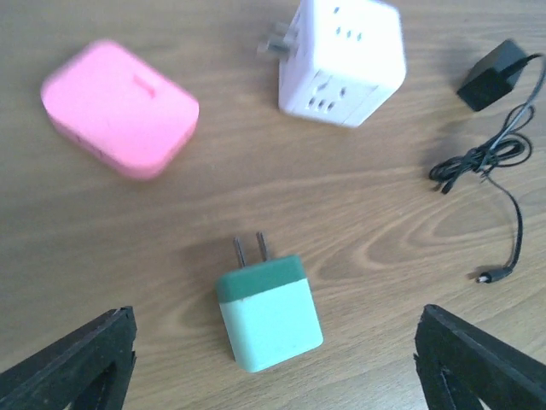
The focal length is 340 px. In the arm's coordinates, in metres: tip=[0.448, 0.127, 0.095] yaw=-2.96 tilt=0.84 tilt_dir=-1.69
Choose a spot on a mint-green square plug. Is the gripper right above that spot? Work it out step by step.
Mint-green square plug: at (269, 312)
Going straight down, the gripper lands at: (233, 329)
Error right in the picture: about 0.015 m
Error up in the picture: about 0.007 m
Picture right, in the arm's axes = (cos(yaw), sin(yaw)) = (cos(-2.96), sin(-2.96)) = (-0.984, -0.181)
Picture up, in the arm's axes = (-sin(yaw), cos(yaw)) = (0.181, -0.984)
Move = error right * picture right + error up * picture up = 0.015 * (-0.984, -0.181) + 0.007 * (0.181, -0.984) = (-0.013, -0.010) m
Target = tip + move = (0.448, 0.127) + (-0.013, -0.010) = (0.435, 0.117) m
Distance to move = sqrt((-0.013)^2 + (-0.010)^2) = 0.016 m
Lined up (within 0.02 m)? 0.016 < 0.02, so yes
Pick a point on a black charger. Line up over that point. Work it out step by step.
Black charger: at (499, 73)
Going straight down, the gripper lands at: (233, 329)
Error right in the picture: about 0.198 m
Error up in the picture: about 0.181 m
Picture right, in the arm's axes = (cos(yaw), sin(yaw)) = (cos(-2.96), sin(-2.96)) = (-0.984, -0.181)
Picture up, in the arm's axes = (-sin(yaw), cos(yaw)) = (0.181, -0.984)
Move = error right * picture right + error up * picture up = 0.198 * (-0.984, -0.181) + 0.181 * (0.181, -0.984) = (-0.162, -0.214) m
Target = tip + move = (0.448, 0.127) + (-0.162, -0.214) = (0.286, -0.087) m
Distance to move = sqrt((-0.162)^2 + (-0.214)^2) = 0.268 m
Lined up before the move (within 0.02 m)? 0.268 >= 0.02, so no
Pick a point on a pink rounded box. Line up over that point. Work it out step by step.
Pink rounded box: at (119, 107)
Going straight down, the gripper lands at: (233, 329)
Error right in the picture: about -0.061 m
Error up in the picture: about 0.106 m
Picture right, in the arm's axes = (cos(yaw), sin(yaw)) = (cos(-2.96), sin(-2.96)) = (-0.984, -0.181)
Picture up, in the arm's axes = (-sin(yaw), cos(yaw)) = (0.181, -0.984)
Move = error right * picture right + error up * picture up = -0.061 * (-0.984, -0.181) + 0.106 * (0.181, -0.984) = (0.079, -0.093) m
Target = tip + move = (0.448, 0.127) + (0.079, -0.093) = (0.527, 0.034) m
Distance to move = sqrt(0.079^2 + (-0.093)^2) = 0.122 m
Lined up before the move (within 0.02 m)? 0.122 >= 0.02, so no
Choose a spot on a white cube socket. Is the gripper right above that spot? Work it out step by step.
White cube socket: at (341, 60)
Going straight down, the gripper lands at: (233, 329)
Error right in the picture: about 0.046 m
Error up in the picture: about 0.131 m
Picture right, in the arm's axes = (cos(yaw), sin(yaw)) = (cos(-2.96), sin(-2.96)) = (-0.984, -0.181)
Picture up, in the arm's axes = (-sin(yaw), cos(yaw)) = (0.181, -0.984)
Move = error right * picture right + error up * picture up = 0.046 * (-0.984, -0.181) + 0.131 * (0.181, -0.984) = (-0.022, -0.137) m
Target = tip + move = (0.448, 0.127) + (-0.022, -0.137) = (0.426, -0.010) m
Distance to move = sqrt((-0.022)^2 + (-0.137)^2) = 0.139 m
Lined up (within 0.02 m)? 0.139 >= 0.02, so no
